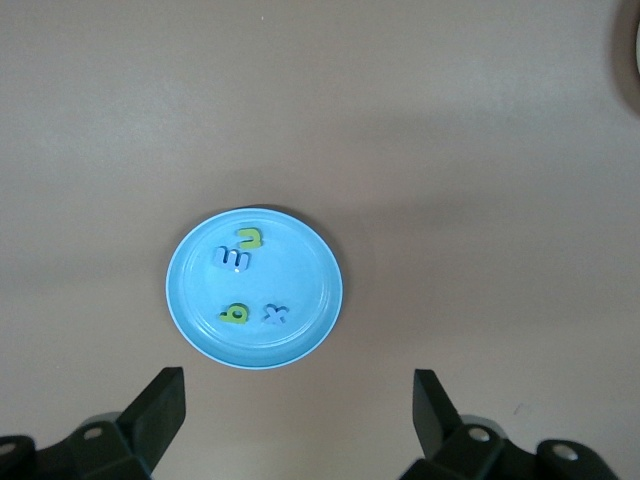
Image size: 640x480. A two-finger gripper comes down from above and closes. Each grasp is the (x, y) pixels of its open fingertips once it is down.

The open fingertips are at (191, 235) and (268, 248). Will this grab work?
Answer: No

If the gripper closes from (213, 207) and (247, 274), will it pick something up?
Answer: Yes

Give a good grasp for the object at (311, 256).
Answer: [[214, 206], [249, 274]]

